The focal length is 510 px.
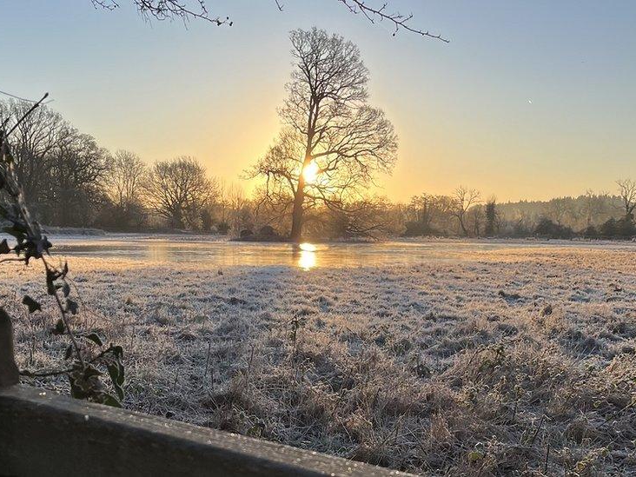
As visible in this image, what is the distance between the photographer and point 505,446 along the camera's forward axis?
9.19ft

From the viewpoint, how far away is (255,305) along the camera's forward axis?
21.3ft

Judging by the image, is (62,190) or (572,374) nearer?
(572,374)

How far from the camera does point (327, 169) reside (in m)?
29.0

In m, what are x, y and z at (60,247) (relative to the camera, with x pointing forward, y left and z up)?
(19.68, 10.09, -0.34)

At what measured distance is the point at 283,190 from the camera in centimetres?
2967

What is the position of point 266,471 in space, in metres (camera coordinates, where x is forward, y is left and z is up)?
(0.85, 0.09, -0.39)

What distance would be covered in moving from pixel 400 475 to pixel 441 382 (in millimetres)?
2929

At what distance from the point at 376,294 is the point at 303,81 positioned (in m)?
22.4

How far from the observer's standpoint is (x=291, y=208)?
101 ft

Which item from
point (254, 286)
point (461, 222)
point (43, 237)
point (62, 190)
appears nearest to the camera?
point (43, 237)

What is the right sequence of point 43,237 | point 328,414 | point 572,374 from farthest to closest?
point 572,374
point 328,414
point 43,237

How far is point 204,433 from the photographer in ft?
3.14

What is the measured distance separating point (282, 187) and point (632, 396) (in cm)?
2668

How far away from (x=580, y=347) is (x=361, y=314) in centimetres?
234

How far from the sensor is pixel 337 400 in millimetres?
3259

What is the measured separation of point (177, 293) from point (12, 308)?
7.08 feet

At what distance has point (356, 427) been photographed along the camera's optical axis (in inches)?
116

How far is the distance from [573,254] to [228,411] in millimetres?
20344

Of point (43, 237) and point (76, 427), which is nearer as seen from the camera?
point (76, 427)

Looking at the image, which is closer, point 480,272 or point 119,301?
point 119,301

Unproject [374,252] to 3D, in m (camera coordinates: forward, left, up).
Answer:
(20.89, -2.31, -0.56)

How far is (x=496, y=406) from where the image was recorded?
3.24m
